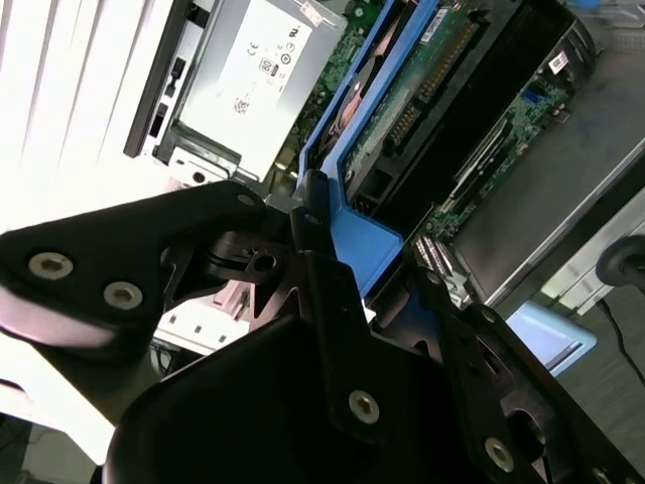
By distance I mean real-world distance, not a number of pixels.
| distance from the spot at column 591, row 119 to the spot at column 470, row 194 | 5.5 inches |
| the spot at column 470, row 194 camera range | 18.7 inches |
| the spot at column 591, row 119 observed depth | 15.0 inches |
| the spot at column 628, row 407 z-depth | 81.2 inches |
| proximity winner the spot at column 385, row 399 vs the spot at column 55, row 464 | the spot at column 385, row 399 |
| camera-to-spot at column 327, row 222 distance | 4.9 inches |
